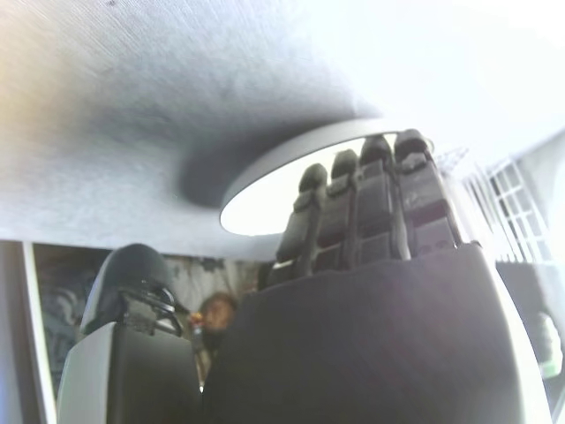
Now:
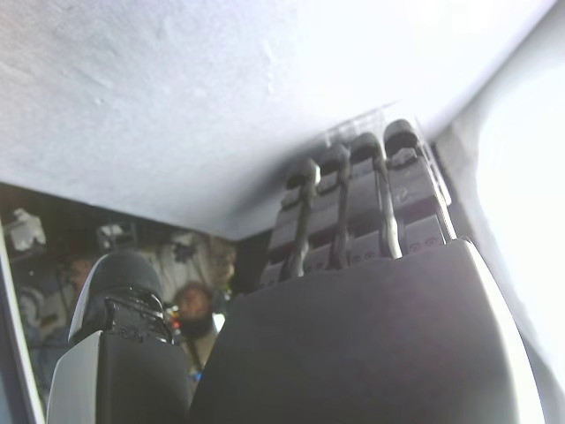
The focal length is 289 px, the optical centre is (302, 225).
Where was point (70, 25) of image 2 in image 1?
[108, 91]
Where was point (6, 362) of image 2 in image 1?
[29, 405]
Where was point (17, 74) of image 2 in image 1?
[39, 148]
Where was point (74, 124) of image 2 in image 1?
[110, 188]
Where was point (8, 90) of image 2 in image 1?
[29, 164]
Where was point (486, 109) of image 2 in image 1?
out of view
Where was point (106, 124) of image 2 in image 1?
[147, 186]
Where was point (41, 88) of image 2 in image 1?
[71, 159]
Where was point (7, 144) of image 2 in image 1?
[31, 211]
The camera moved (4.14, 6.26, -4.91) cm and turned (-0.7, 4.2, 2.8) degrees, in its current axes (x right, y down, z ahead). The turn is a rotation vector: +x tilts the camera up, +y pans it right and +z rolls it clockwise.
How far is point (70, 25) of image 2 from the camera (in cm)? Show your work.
Match in image 1: (108, 91)
Lens distortion: too large to triangulate
Depth by eye: about 16.3 cm
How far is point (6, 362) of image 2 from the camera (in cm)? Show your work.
Match in image 1: (29, 405)
Lens distortion: too large to triangulate
Depth by eye: about 41.3 cm
